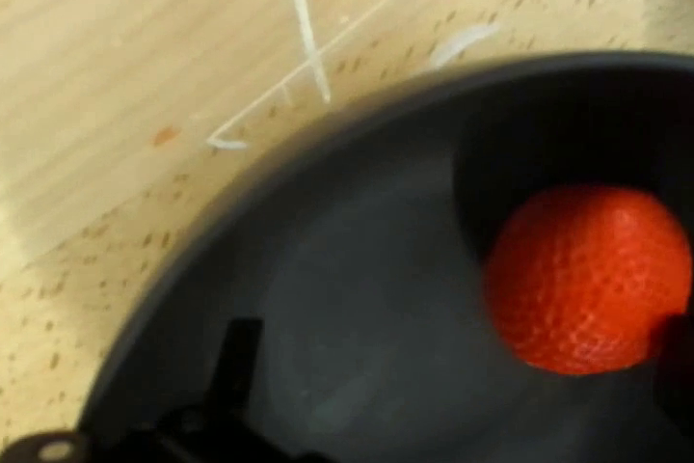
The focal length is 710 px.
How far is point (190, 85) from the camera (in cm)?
14.8
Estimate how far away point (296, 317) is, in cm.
18.0
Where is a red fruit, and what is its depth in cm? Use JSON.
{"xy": [586, 280], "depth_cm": 15.1}
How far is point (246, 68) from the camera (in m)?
0.15
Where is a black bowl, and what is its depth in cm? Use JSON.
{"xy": [338, 251], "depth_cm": 17.3}
